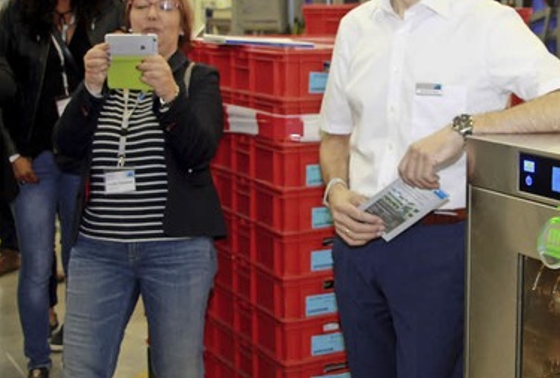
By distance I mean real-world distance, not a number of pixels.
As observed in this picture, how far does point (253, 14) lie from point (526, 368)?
721cm

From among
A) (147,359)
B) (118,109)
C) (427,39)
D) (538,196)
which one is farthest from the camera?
(147,359)

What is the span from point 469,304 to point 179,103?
116 centimetres

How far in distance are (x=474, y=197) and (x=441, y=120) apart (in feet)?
1.66

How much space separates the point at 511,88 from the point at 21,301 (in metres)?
2.61

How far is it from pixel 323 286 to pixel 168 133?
2.89 ft

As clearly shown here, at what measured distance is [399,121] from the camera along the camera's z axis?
7.42 feet

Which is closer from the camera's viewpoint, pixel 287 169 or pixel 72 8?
pixel 287 169

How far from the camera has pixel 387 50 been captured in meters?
2.29

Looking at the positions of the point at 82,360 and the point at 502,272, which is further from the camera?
the point at 82,360

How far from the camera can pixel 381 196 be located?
2117mm

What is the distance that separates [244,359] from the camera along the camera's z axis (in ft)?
11.9

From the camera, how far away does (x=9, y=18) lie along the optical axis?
3.83 metres

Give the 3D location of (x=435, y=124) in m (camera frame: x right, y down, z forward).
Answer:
(0.36, -0.15, 2.22)

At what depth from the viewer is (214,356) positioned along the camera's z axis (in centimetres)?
384

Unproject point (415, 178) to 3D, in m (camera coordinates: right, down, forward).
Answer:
(0.28, -0.02, 2.00)

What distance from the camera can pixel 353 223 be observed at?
223cm

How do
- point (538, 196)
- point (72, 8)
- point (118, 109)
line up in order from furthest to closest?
1. point (72, 8)
2. point (118, 109)
3. point (538, 196)

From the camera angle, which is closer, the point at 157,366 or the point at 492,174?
the point at 492,174

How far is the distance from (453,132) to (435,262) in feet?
1.29

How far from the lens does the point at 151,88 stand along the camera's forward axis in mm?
2643

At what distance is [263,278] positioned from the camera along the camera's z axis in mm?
3388

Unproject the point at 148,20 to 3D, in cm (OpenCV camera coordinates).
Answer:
(-38, -49, 284)
